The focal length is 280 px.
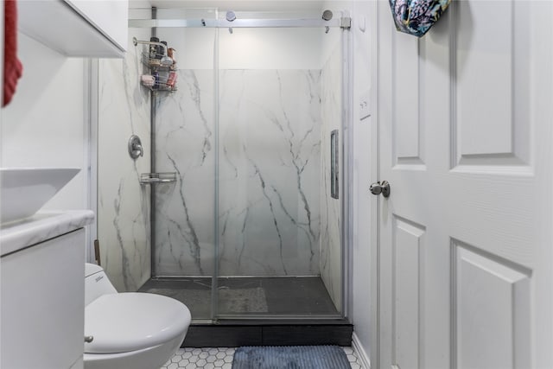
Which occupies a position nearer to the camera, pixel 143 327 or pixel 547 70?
pixel 547 70

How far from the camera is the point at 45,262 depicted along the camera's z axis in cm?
50

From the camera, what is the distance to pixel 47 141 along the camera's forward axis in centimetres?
116

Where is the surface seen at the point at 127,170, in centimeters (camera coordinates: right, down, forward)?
(-92, -9, 173)

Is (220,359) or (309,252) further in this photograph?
(309,252)

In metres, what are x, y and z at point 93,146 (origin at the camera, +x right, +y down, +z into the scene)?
(-0.95, -0.20, 1.47)

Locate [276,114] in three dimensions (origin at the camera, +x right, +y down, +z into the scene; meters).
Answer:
(0.00, -0.50, 2.02)

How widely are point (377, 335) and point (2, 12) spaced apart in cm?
122

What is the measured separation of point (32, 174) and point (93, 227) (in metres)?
1.13

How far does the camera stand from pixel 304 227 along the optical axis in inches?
80.4

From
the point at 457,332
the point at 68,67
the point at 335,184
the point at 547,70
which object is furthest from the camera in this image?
the point at 335,184

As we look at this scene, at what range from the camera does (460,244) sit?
24.0 inches

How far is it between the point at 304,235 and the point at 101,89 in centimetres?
153

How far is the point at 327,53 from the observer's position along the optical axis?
1.92 meters

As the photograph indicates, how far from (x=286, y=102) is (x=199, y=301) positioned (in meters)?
1.44

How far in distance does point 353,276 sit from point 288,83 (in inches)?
54.6

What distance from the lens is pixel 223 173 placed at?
1.96 metres

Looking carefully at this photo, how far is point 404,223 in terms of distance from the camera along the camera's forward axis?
85cm

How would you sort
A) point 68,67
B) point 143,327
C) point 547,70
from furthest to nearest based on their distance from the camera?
point 68,67 → point 143,327 → point 547,70

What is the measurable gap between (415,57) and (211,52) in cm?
139

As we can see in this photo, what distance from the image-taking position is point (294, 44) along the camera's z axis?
2092 mm

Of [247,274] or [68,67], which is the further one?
[247,274]

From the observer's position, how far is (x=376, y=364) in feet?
3.39
